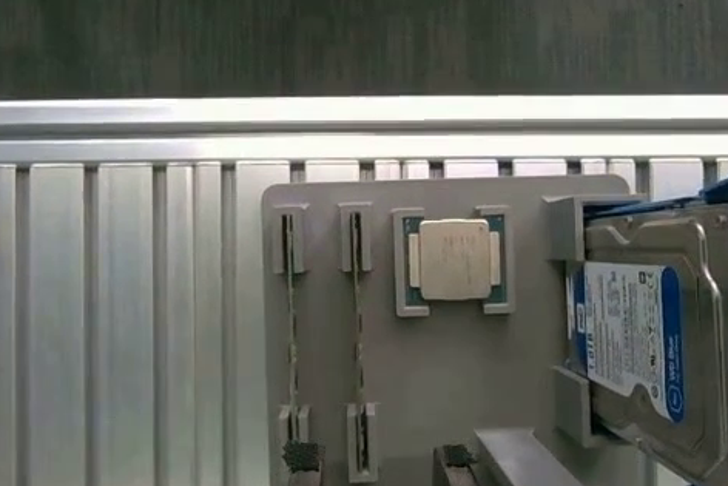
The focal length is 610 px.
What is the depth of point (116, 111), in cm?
35.0
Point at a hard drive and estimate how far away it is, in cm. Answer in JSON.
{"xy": [691, 360], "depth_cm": 21.6}
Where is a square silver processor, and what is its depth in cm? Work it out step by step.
Location: (454, 247)
Endpoints: (454, 219), (454, 300)
Apparent size = 300 - 219 = 81 px
True size: about 4.3 cm
Distance from the camera = focal length * true size / apparent size = 610 * 4.3 / 81 = 32.4 cm
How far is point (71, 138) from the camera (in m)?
0.351
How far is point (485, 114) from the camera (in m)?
0.352
